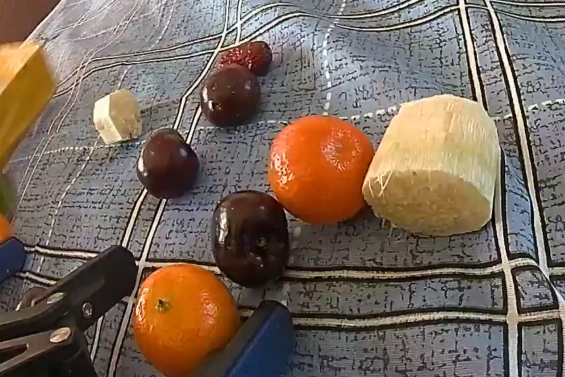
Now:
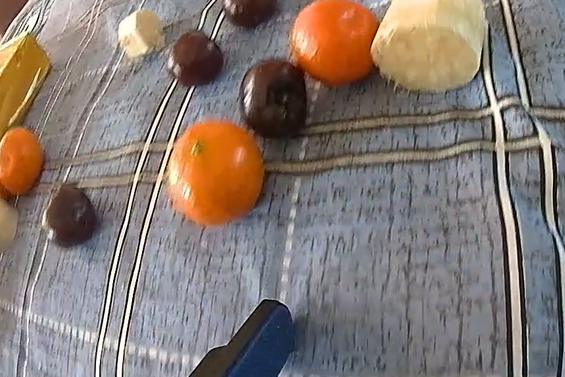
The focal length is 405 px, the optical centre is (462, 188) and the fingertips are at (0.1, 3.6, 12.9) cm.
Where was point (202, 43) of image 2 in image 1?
[175, 148]
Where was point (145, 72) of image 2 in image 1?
[120, 163]
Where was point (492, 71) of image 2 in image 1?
[506, 220]
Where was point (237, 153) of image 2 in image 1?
[207, 314]
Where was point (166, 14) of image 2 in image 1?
[145, 95]
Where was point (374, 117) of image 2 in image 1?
[366, 268]
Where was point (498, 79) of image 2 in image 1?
[512, 230]
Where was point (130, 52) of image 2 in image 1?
[105, 138]
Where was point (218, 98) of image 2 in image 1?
[192, 215]
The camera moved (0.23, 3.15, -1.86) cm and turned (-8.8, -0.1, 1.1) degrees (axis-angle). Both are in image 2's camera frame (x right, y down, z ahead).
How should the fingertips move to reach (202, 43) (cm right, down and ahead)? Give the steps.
Same point in image 1: (175, 148)
Lens distortion: too large to triangulate
Depth by eye: about 14.5 cm
Right of the camera: about -11.6 cm
Down from the camera: about -6.5 cm
From the fingertips = (right, down, depth) - fingertips = (-11.6, -6.5, 14.5) - (0.1, 3.6, 12.9) = (-11.7, -10.1, 1.6) cm
If I closed now, would that point be between the fingertips? no
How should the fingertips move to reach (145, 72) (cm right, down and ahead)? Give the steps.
Same point in image 1: (120, 163)
Lens distortion: too large to triangulate
Depth by eye: about 16.8 cm
Right of the camera: about -17.7 cm
Down from the camera: about -6.5 cm
From the fingertips = (right, down, depth) - fingertips = (-17.7, -6.5, 16.8) - (0.1, 3.6, 12.9) = (-17.8, -10.1, 3.9) cm
If I closed now, would that point be between the fingertips? no
